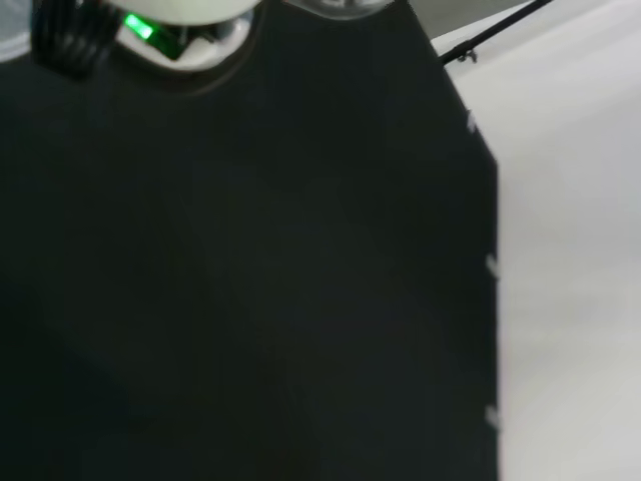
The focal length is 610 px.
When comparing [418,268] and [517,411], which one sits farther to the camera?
[517,411]

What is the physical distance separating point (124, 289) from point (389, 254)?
1.181ft

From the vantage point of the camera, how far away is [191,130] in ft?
1.507

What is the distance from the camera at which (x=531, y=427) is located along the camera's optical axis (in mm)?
791

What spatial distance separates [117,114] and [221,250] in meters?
0.119

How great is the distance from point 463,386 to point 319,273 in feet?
0.982

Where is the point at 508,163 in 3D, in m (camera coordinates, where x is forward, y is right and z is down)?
(1.073, 0.323, -0.136)

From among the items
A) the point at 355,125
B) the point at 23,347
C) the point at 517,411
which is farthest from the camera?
the point at 517,411

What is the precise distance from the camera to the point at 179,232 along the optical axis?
0.424m

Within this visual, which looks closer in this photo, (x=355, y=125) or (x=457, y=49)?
(x=355, y=125)

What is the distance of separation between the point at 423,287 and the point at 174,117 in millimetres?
391

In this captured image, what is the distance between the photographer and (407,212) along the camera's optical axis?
745 mm

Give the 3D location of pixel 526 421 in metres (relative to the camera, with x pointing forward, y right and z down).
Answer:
(0.799, 0.263, 0.233)

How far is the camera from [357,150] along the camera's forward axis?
0.675 metres

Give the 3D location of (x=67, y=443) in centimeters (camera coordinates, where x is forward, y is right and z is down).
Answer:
(32.3, -13.4, 10.6)

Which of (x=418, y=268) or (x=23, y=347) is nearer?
(x=23, y=347)

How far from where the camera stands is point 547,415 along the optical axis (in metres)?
0.787

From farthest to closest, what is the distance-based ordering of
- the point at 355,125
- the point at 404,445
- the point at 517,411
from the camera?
the point at 517,411, the point at 355,125, the point at 404,445

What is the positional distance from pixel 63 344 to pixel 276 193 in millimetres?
241

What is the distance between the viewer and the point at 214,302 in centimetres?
43.6

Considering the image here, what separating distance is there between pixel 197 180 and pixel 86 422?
189mm

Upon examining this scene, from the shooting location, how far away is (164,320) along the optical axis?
0.395 m

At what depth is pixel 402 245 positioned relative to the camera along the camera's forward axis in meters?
0.712
